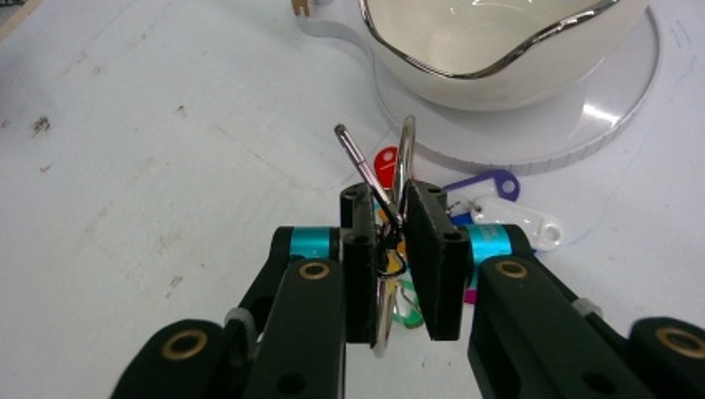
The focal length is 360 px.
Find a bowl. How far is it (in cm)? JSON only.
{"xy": [483, 54], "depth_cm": 22.6}
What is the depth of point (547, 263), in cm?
18.6
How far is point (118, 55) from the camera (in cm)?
34.9
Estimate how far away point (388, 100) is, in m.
0.232
